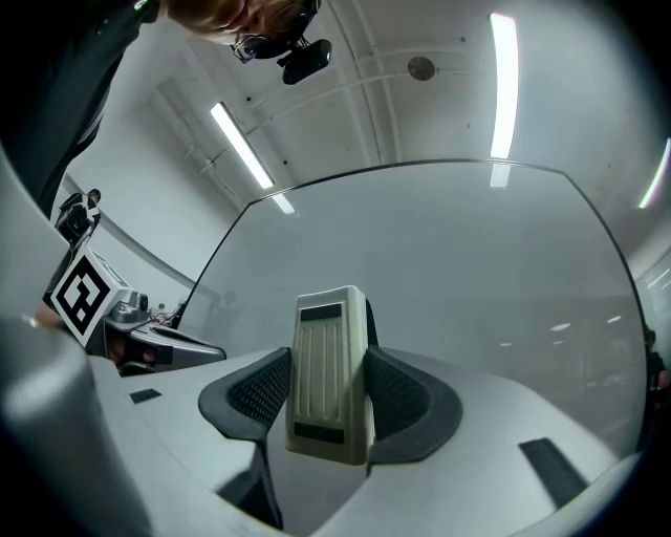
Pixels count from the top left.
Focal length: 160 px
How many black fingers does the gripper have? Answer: Two
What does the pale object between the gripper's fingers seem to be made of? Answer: Hard plastic
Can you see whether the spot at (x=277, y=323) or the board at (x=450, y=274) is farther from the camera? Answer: the spot at (x=277, y=323)
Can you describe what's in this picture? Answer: A gripper with two black textured fingers holds a pale, ridged block-like object in front of a large grey-white panel, with a person leaning in at the top left and strip lights on the ceiling.
